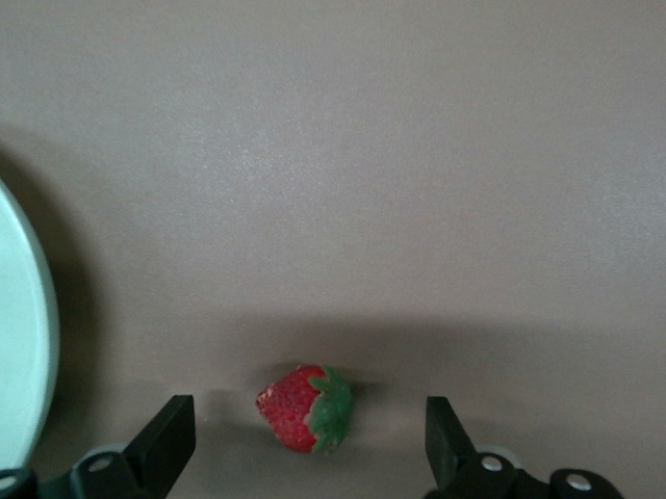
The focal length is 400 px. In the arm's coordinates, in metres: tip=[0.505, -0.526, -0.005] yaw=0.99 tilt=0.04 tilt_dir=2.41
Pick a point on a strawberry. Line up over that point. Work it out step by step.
Strawberry: at (306, 409)
Spot straight below the gripper: (310, 406)
Gap right in the picture: about 0.000 m
Gap up in the picture: about 0.009 m
Picture right, in the arm's axes = (cos(yaw), sin(yaw)) = (cos(0.99), sin(0.99)) = (0.549, 0.836)
Picture up, in the arm's axes = (-sin(yaw), cos(yaw)) = (-0.836, 0.549)
Move = gap right * picture right + gap up * picture up = 0.000 * (0.549, 0.836) + 0.009 * (-0.836, 0.549) = (-0.008, 0.005) m
Goal = tip + move = (0.505, -0.526) + (-0.008, 0.005) = (0.497, -0.521) m
Length of the move = sqrt((-0.008)^2 + 0.005^2) = 0.009 m
Lined up to begin with (within 0.02 m)? 0.009 < 0.02, so yes
